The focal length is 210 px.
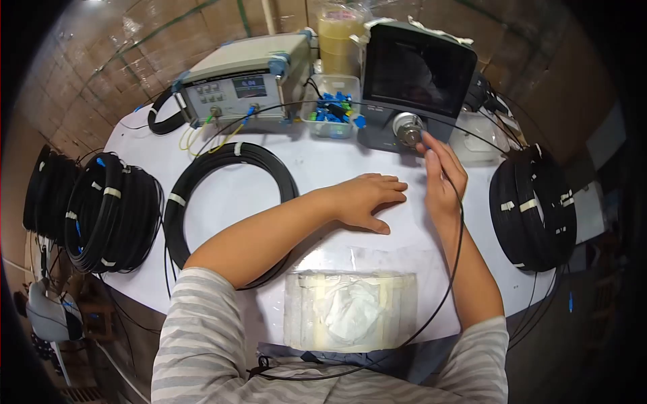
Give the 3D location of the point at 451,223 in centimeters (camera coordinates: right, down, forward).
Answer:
(21.3, 2.9, 27.6)

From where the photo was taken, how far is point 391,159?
43.2cm

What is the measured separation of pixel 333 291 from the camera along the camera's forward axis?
31.0 centimetres

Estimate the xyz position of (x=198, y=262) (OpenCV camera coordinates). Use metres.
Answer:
(-0.175, 0.084, 0.262)

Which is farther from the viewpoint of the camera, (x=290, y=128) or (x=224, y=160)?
(x=290, y=128)

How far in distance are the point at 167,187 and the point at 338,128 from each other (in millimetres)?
468

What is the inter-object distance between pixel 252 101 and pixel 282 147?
12.8 cm

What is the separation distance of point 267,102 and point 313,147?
0.14m

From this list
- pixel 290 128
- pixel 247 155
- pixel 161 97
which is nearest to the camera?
pixel 247 155

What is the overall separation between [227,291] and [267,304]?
0.376ft

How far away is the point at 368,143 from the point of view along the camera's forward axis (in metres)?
0.43

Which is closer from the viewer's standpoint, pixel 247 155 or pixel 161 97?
pixel 247 155

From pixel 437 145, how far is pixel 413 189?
153 millimetres

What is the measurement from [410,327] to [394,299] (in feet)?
0.24

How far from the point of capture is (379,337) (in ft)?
0.92

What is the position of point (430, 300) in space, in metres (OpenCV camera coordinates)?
(0.214, 0.179, 0.318)

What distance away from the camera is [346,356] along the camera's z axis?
38.6cm

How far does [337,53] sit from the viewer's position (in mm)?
388

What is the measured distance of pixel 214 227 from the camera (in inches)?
16.20

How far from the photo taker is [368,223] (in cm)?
33.9

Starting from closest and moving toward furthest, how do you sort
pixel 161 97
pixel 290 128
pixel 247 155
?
pixel 247 155 → pixel 290 128 → pixel 161 97

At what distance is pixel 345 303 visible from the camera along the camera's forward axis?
299 mm
